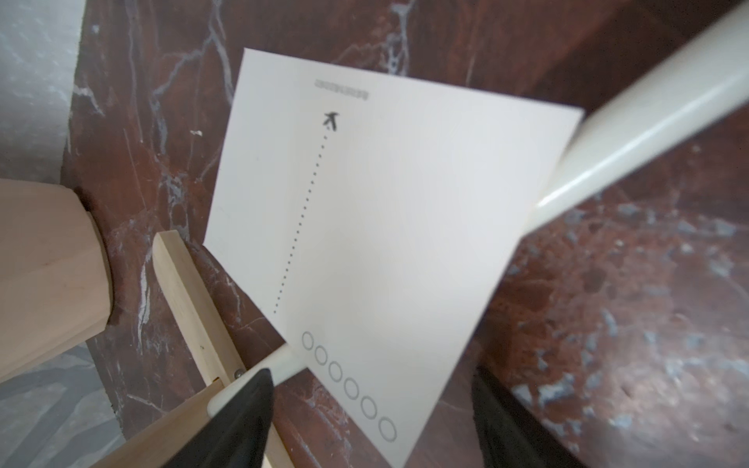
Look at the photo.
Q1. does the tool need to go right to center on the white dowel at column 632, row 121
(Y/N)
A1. Y

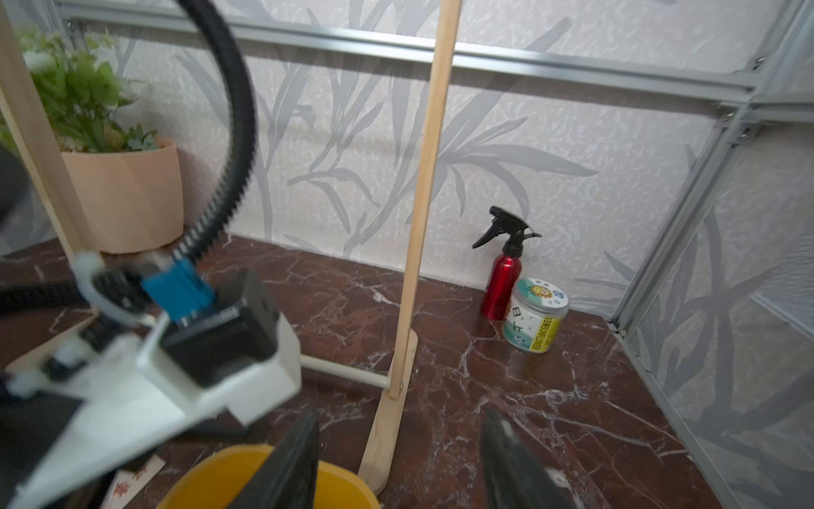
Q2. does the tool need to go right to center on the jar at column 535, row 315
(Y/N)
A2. Y

